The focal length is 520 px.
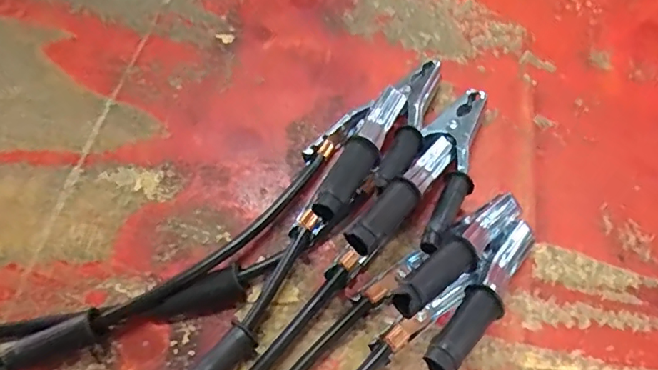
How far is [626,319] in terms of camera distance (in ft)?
1.16

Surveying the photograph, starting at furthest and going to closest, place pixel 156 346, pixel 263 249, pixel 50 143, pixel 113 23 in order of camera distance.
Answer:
pixel 113 23 → pixel 50 143 → pixel 263 249 → pixel 156 346

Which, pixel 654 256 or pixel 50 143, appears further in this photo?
pixel 50 143

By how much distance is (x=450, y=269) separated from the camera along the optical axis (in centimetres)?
30.4

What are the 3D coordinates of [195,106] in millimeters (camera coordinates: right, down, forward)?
(-112, -65, 439)

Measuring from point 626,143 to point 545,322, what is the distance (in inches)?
6.65

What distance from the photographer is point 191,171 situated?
409 mm

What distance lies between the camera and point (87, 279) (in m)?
0.37

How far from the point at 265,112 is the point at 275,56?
58 millimetres

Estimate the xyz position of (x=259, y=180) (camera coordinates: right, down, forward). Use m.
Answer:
(-0.053, -0.004, 0.402)

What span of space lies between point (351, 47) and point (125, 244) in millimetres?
249

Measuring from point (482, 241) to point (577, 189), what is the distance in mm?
113

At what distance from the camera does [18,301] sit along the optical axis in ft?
1.18

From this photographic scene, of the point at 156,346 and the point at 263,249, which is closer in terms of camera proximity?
the point at 156,346

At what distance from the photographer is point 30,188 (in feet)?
1.31

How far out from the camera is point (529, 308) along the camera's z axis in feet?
1.18

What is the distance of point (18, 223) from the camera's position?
1.270 feet

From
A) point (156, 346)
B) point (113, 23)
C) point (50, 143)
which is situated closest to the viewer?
point (156, 346)

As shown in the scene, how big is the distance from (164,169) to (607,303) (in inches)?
13.19

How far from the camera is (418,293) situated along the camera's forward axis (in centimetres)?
28.4

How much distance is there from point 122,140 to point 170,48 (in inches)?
3.91

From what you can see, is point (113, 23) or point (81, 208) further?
point (113, 23)

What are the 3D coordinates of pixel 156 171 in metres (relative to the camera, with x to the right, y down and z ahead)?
(-0.133, -0.010, 0.406)
